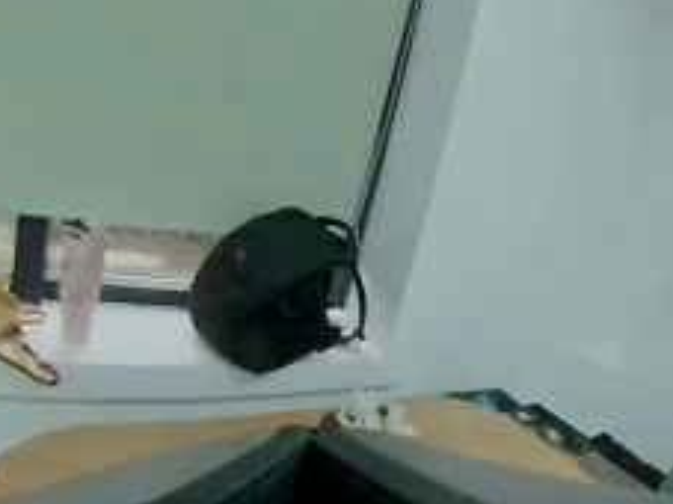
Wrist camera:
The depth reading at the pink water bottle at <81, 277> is thirty-four inches.
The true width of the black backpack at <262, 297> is sixteen inches.
